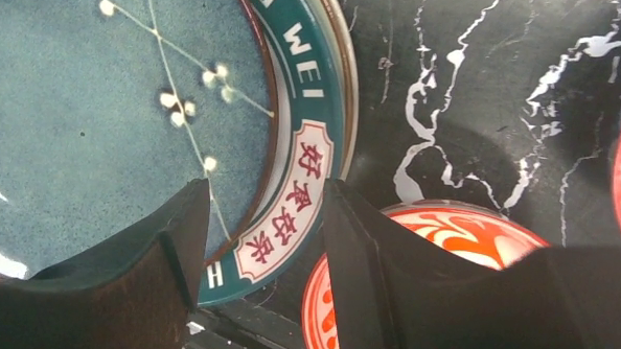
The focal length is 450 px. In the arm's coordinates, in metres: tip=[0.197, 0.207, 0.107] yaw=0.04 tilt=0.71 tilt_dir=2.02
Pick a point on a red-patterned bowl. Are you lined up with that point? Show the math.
Red-patterned bowl: at (465, 229)
Spot straight below the gripper: (286, 147)
Offset right in the picture ~ 0.071 m
Offset up in the picture ~ -0.025 m
Picture right, in the arm's axes = (cos(yaw), sin(yaw)) = (cos(0.04), sin(0.04)) = (0.999, 0.040)
Picture up, in the arm's axes = (-sin(yaw), cos(yaw)) = (-0.040, 0.999)
Move = offset right * picture right + offset up * picture up = 0.071 * (0.999, 0.040) + (-0.025) * (-0.040, 0.999) = (0.072, -0.022) m
New position = tip + move = (0.197, 0.207) + (0.072, -0.022) = (0.269, 0.185) m
Length of the move = sqrt(0.072**2 + (-0.022)**2) = 0.075 m
Lined up (within 0.02 m)? 0.075 >= 0.02, so no
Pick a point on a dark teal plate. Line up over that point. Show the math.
Dark teal plate: at (41, 22)
Spot straight below the gripper: (286, 147)
Offset right in the picture ~ -0.114 m
Offset up in the picture ~ 0.053 m
Picture right, in the arm's axes = (cos(yaw), sin(yaw)) = (cos(0.04), sin(0.04)) = (0.999, 0.040)
Picture up, in the arm's axes = (-sin(yaw), cos(yaw)) = (-0.040, 0.999)
Move = offset right * picture right + offset up * picture up = -0.114 * (0.999, 0.040) + 0.053 * (-0.040, 0.999) = (-0.116, 0.048) m
New position = tip + move = (0.197, 0.207) + (-0.116, 0.048) = (0.081, 0.255) m
Length of the move = sqrt((-0.116)**2 + 0.048**2) = 0.126 m
Lined up already (within 0.02 m)? 0.126 >= 0.02, so no
